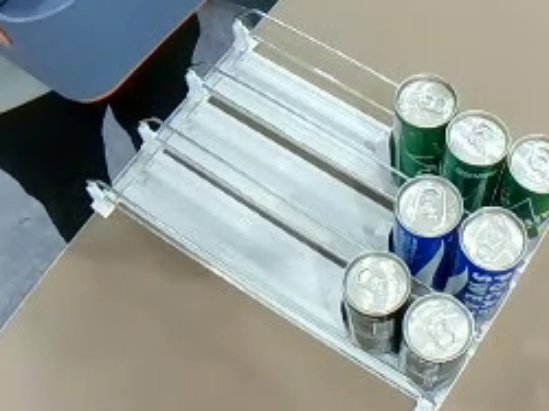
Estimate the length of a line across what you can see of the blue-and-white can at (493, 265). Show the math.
True size: about 4.7 cm
Opposite edges: (457, 248), (514, 276)
Size in the image = sqrt((514 - 457)^2 + (276 - 248)^2) = 64 px
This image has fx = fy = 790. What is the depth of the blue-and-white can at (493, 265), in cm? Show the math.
Distance from the camera = focal length * true size / size in the image = 790 * 4.7 / 64 = 58.0 cm
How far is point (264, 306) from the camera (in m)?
0.704
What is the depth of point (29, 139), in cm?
89.5
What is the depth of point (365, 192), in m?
0.752
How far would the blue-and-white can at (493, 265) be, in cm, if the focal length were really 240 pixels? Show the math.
Distance from the camera = focal length * true size / size in the image = 240 * 4.7 / 64 = 17.6 cm
